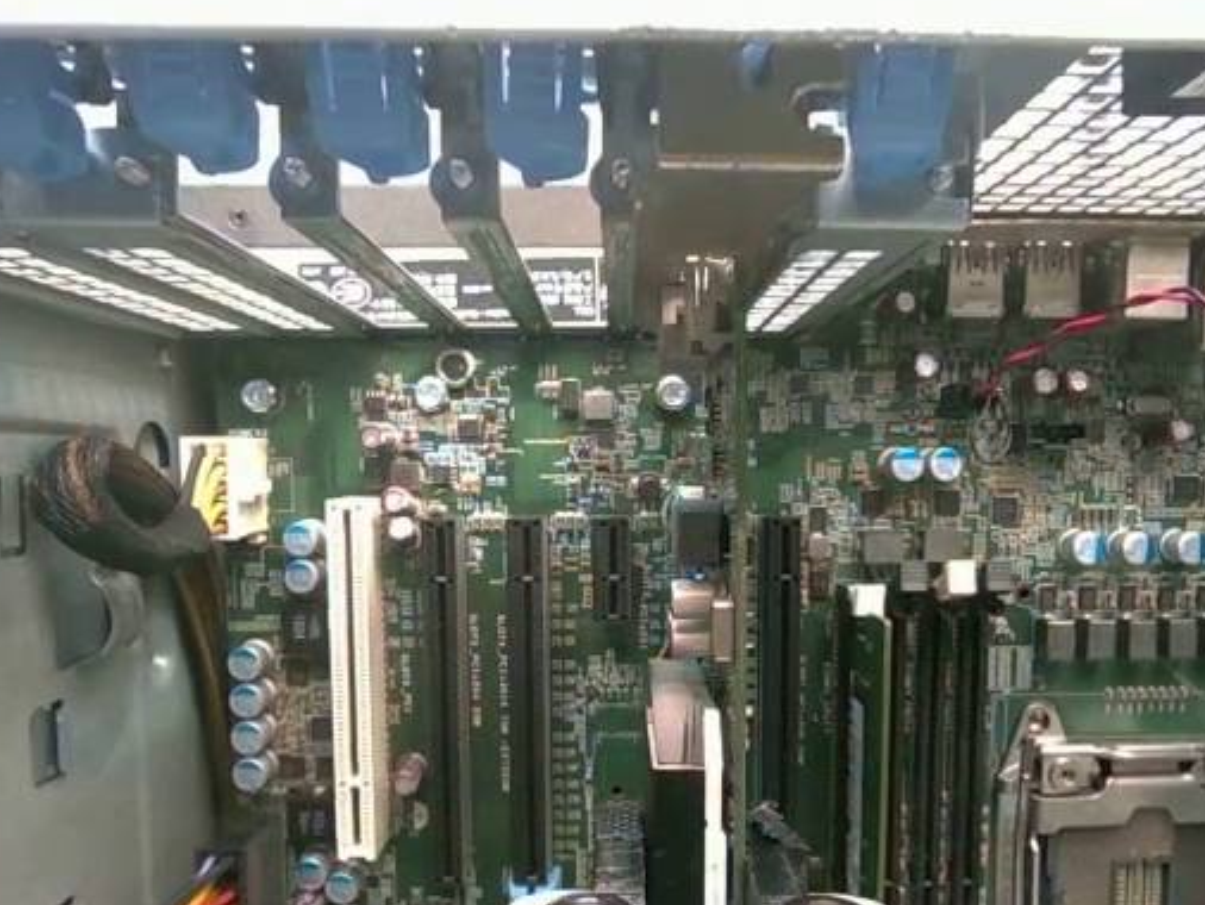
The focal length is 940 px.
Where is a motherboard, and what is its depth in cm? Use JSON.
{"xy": [603, 439], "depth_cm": 22.9}
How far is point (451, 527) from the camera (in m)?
0.227
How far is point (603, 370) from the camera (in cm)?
22.8
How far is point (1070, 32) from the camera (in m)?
0.079
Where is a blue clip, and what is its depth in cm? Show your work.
Position in the image: (365, 94)
Opposite edges: (310, 118), (423, 102)
Size in pixels = √((423 − 310)² + (118 − 102)²) = 114 px
Real size ≈ 1.3 cm
Depth = focal length × real size / size in pixels = 940 × 1.3 / 114 = 10.7 cm
